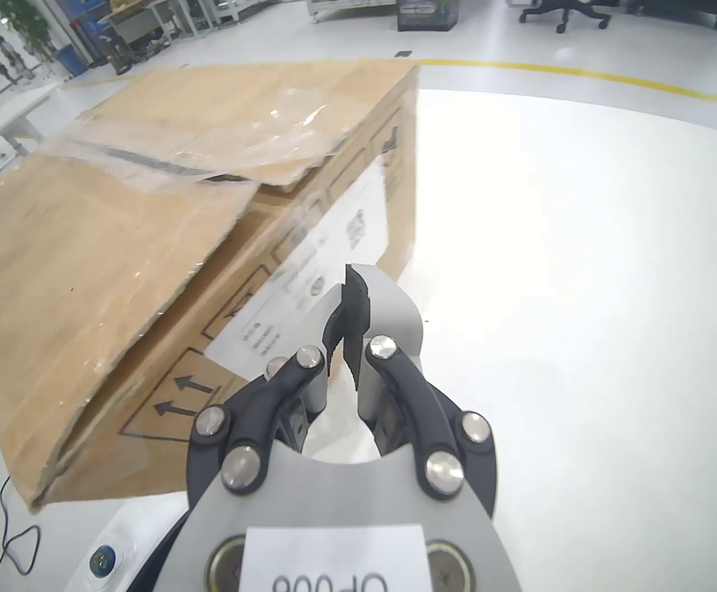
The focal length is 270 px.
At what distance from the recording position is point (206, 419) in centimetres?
7.0

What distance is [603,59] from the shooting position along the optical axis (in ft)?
4.615

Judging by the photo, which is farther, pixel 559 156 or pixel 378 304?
pixel 559 156

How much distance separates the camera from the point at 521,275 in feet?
0.783

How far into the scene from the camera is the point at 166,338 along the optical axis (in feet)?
0.282

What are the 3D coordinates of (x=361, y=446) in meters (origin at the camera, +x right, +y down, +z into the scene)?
(0.010, 0.119, 0.200)

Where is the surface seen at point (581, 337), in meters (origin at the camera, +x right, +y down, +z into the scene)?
(0.186, 0.039, 0.202)

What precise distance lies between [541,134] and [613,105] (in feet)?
5.118

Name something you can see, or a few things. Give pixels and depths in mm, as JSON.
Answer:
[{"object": "white label", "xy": [312, 271], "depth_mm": 137}]

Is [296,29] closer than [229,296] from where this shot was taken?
No

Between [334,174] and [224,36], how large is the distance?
4774mm

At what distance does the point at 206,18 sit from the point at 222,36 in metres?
0.595

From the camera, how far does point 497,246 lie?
0.259 metres

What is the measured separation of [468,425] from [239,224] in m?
0.102

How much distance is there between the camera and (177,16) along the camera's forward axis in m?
3.537

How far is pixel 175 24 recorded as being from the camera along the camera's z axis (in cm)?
368.2

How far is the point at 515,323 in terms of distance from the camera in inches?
8.62

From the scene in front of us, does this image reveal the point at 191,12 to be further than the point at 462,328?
Yes
